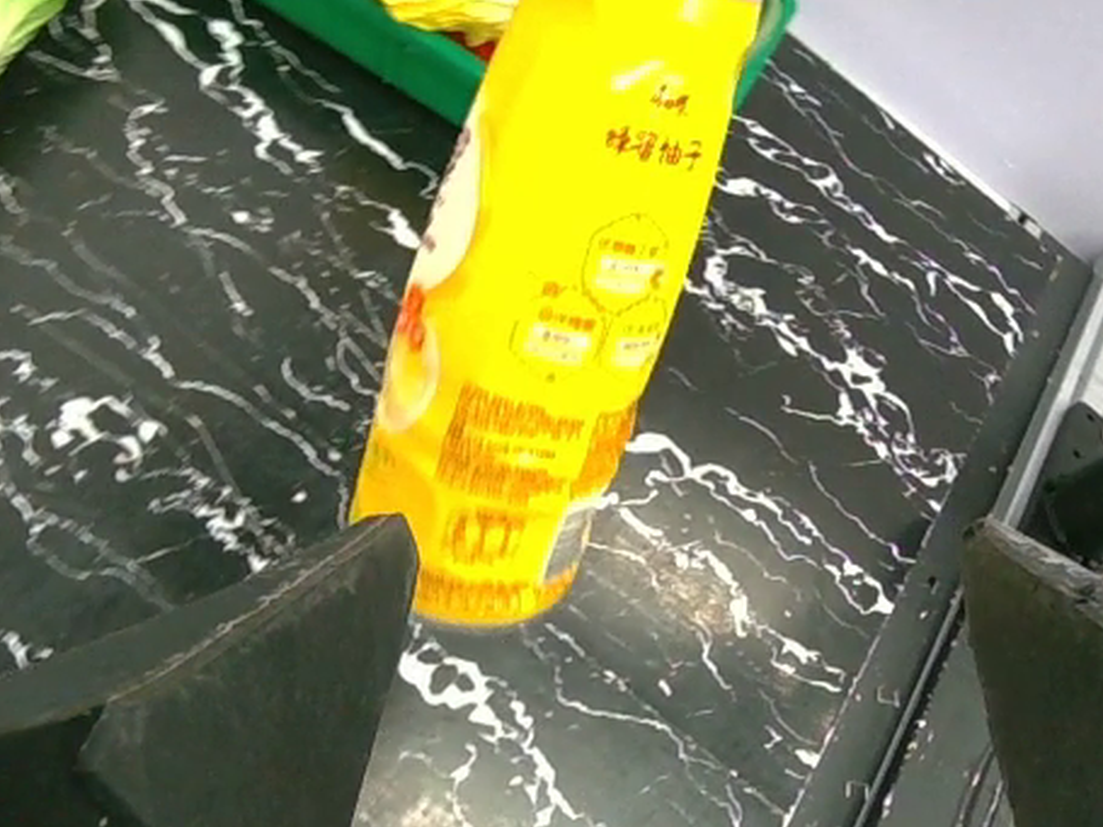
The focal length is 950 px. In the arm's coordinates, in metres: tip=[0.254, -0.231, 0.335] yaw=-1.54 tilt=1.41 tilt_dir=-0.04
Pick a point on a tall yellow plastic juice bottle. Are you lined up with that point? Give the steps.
Tall yellow plastic juice bottle: pixel (551, 265)
Where the gripper would land if lowered straight down: (402, 809)
Error right in the picture ≈ -0.019 m, ignoring height (the point only appears right of the landing spot because of the viewpoint)
Error up in the picture ≈ 0.075 m
Picture right, in the arm's axes = (cos(yaw), sin(yaw)) = (cos(-1.54), sin(-1.54)) = (0.031, -1.000)
Picture up, in the arm's axes = (-sin(yaw), cos(yaw)) = (1.000, 0.031)
Move = error right × picture right + error up × picture up = -0.019 × (0.031, -1.000) + 0.075 × (1.000, 0.031) = (0.074, 0.021) m
Target = tip + move = (0.254, -0.231) + (0.074, 0.021) = (0.328, -0.210) m
Length of the move = √(0.074² + 0.021²) = 0.077 m
Lined up (within 0.02 m)? 0.077 ≥ 0.02, so no
